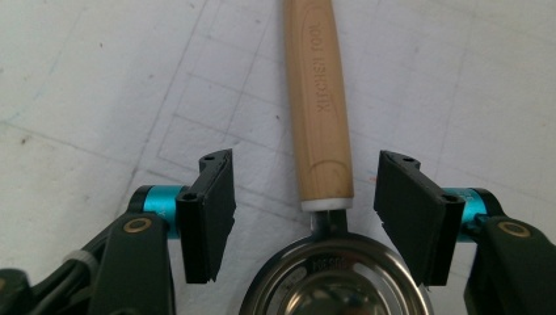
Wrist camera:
What depth would a depth sensor at the camera report for the shiny polished metal bowl at pixel [335, 278]? Roughly is fine. Don't use digits.
Answer:
One hundred nine millimetres.
Which would the camera see as farther away: the spot at pixel [433, 265] or the spot at pixel [533, 66]?
Answer:
The spot at pixel [533, 66].
How far into the scene is the spot at pixel [224, 142], counting from the camera? Roughly is fine. Don't use digits.
Answer:
One hundred twenty-three millimetres.
